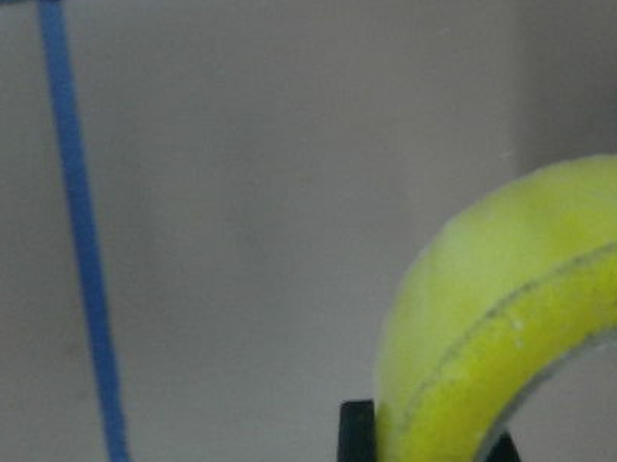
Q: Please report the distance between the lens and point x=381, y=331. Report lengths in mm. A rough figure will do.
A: 286
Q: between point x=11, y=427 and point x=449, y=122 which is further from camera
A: point x=11, y=427
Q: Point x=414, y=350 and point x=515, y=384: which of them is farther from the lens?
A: point x=414, y=350
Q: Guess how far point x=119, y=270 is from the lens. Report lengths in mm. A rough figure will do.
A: 302
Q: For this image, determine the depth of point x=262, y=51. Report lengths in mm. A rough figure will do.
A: 281
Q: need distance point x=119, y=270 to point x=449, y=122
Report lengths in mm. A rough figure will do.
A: 147
